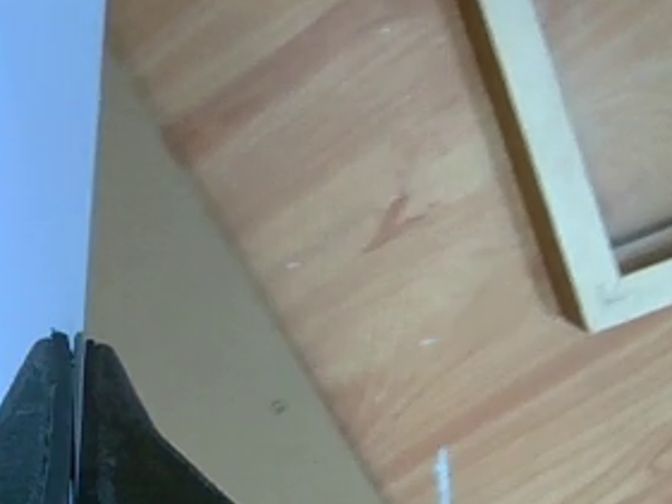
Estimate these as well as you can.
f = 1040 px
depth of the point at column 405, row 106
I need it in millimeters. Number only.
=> 354
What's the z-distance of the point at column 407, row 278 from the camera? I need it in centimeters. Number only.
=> 36.6
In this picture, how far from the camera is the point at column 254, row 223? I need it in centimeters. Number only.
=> 35.1
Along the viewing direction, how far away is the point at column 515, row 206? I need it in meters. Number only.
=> 0.370
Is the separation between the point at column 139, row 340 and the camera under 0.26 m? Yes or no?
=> no
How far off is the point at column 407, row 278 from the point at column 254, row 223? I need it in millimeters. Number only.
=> 56
